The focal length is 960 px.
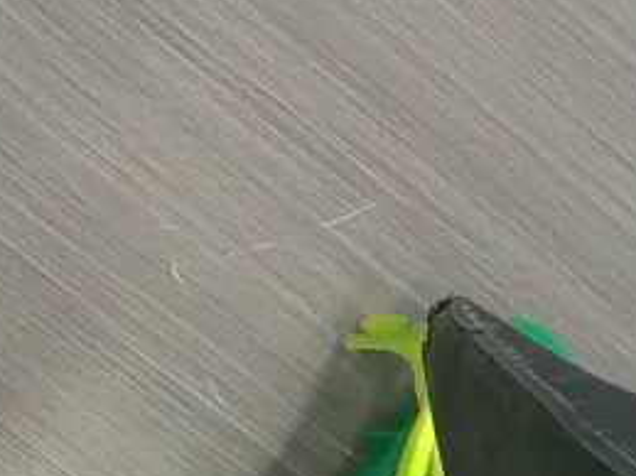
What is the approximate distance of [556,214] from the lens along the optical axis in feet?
1.50

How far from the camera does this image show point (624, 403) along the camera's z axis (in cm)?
10.2

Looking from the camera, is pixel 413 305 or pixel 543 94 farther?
pixel 543 94

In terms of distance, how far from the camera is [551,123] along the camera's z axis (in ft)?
1.53

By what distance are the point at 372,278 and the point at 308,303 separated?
0.104ft

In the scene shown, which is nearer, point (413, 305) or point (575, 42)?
point (413, 305)

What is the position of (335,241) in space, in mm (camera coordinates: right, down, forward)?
(6, 1, 408)

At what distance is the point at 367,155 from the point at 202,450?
0.14 meters

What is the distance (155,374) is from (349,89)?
0.499ft

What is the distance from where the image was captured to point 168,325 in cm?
37.1

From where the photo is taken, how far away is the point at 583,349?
449mm

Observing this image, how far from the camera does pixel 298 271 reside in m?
0.40

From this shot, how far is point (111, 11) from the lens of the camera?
0.39 meters

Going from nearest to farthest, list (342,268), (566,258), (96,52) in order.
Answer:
1. (96,52)
2. (342,268)
3. (566,258)

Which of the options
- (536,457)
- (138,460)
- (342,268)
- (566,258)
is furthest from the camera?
(566,258)

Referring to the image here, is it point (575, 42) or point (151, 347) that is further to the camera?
point (575, 42)

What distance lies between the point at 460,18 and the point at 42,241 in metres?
0.22

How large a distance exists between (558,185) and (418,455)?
18.7 centimetres

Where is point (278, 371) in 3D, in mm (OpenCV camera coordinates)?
(-16, 53, 387)

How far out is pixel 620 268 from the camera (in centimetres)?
46.6

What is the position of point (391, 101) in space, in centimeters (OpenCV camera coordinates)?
(3.2, -6.1, 43.3)

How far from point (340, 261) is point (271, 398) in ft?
0.21

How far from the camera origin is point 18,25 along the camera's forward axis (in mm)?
370
